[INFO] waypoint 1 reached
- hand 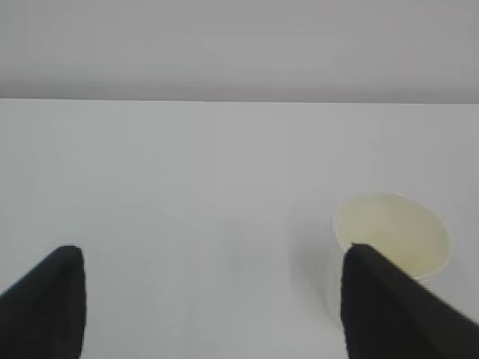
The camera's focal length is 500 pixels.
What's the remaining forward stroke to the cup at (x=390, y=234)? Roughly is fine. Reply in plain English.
About 8 inches along the axis.

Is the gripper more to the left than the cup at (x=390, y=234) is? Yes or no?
yes

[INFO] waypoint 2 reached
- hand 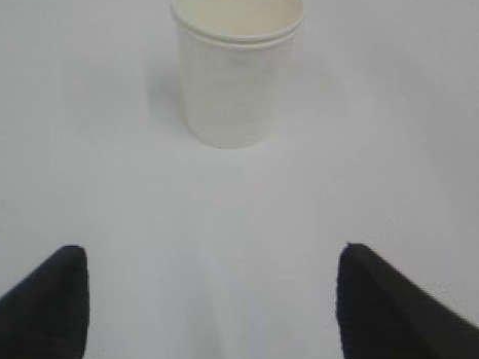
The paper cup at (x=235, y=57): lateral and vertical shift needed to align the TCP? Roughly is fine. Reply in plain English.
The move is 0 inches to the right and 1 inch up.

